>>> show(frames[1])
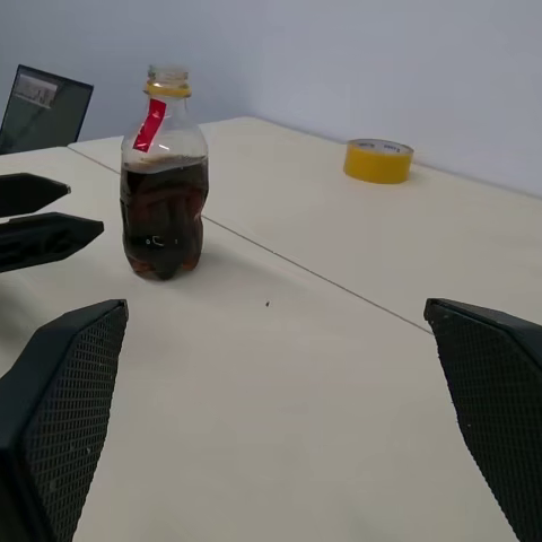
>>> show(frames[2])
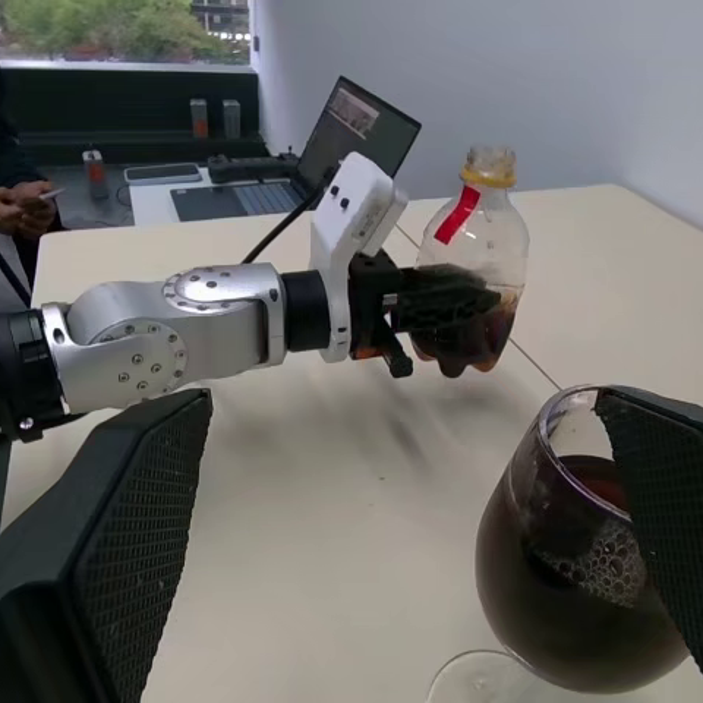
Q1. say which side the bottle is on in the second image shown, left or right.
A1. right

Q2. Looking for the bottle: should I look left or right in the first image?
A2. left

